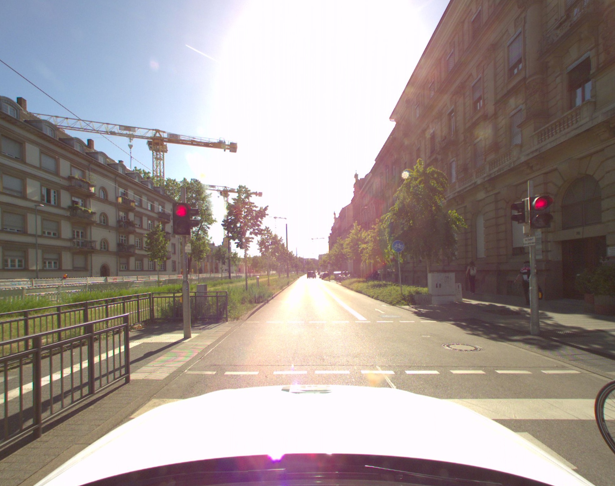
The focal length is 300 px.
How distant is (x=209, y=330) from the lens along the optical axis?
7.70 m

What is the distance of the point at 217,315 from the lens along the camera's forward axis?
9.51 metres

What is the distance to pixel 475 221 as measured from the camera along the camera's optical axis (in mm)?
19562

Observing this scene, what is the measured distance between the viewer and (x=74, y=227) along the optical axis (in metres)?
32.6

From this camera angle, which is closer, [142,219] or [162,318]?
[162,318]

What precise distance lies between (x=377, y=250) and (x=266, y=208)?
12930mm

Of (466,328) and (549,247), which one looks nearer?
(466,328)

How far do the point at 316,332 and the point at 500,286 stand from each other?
532 inches

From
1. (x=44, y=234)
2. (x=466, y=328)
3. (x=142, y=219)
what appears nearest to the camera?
(x=466, y=328)

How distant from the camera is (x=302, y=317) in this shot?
1017 cm

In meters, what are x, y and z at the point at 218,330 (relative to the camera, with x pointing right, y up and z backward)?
(-2.34, -2.28, -7.65)

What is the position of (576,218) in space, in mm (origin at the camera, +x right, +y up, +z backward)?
(10782, 901, -12414)

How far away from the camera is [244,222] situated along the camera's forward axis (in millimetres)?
16796

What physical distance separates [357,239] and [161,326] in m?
29.6

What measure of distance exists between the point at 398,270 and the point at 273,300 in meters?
23.9

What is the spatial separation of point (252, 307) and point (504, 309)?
9634 millimetres

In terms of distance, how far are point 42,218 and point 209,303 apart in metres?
27.7

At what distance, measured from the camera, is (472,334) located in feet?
24.2

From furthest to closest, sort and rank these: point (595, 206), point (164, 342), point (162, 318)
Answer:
point (595, 206), point (162, 318), point (164, 342)

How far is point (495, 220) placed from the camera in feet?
55.4

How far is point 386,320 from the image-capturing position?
944 cm

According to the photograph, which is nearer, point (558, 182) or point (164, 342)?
point (164, 342)

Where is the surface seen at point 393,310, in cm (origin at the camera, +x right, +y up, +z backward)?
(345, -272, -1201)
